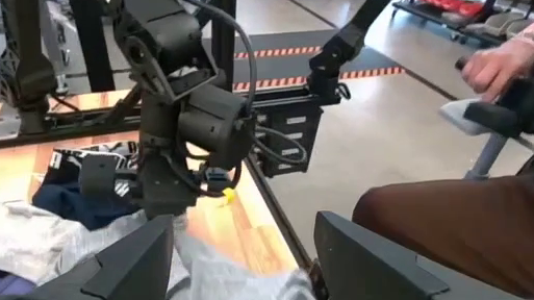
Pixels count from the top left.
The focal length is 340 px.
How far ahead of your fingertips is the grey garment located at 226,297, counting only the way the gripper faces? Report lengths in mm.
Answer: 250
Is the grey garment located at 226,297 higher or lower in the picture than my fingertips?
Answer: lower
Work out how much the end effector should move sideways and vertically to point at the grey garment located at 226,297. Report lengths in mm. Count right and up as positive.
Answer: [-1, -242]
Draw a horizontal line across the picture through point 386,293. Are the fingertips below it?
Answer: no
